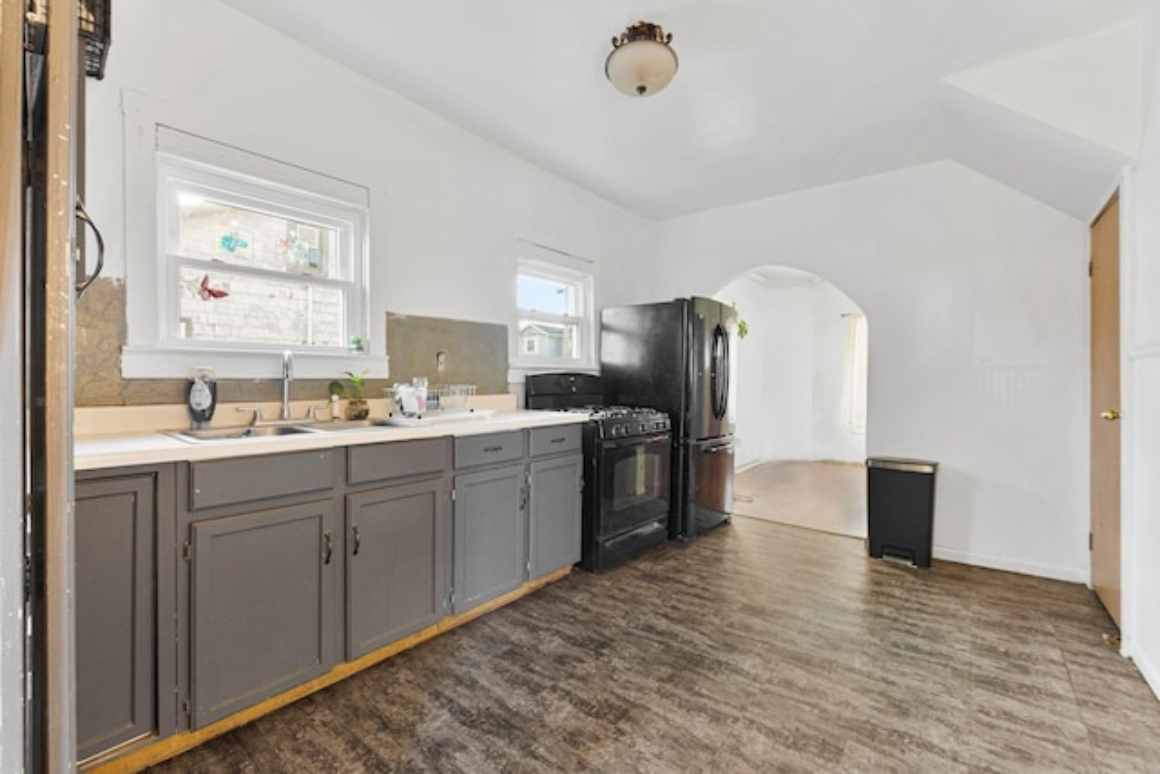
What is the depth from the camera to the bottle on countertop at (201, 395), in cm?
210.5
